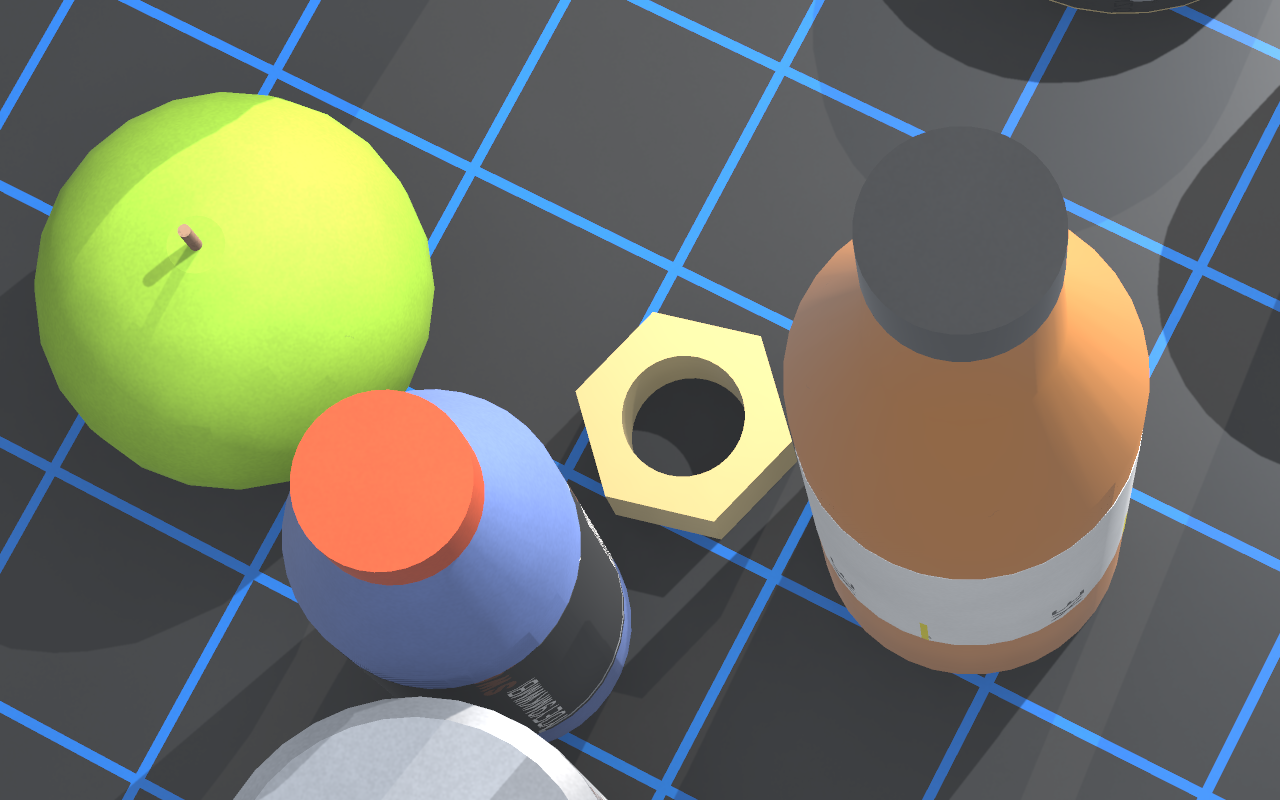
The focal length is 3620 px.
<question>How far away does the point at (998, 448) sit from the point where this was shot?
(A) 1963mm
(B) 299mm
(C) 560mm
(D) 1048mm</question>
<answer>C</answer>
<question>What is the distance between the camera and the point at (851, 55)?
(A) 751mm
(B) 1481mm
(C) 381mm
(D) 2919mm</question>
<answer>A</answer>
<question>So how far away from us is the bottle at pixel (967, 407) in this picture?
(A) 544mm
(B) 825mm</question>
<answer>A</answer>
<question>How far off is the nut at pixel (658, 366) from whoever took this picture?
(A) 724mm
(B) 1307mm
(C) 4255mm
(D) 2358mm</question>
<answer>A</answer>
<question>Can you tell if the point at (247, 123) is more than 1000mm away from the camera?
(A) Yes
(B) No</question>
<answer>B</answer>
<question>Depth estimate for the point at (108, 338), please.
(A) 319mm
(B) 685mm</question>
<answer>B</answer>
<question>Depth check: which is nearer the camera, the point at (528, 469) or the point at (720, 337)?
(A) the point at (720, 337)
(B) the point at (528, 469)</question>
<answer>B</answer>
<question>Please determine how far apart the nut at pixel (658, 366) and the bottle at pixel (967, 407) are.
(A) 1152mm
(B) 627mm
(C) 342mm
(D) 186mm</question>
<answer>D</answer>
